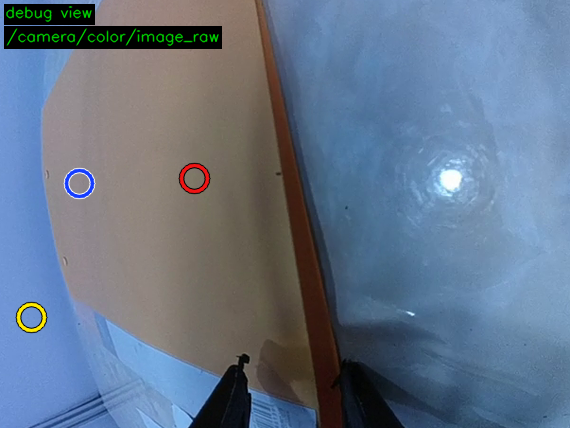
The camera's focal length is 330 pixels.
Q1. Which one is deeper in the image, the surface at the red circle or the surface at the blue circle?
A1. the surface at the blue circle

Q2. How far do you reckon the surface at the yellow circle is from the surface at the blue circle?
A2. roughly 14.6 inches

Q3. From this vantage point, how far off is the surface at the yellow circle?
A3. roughly 17.0 inches

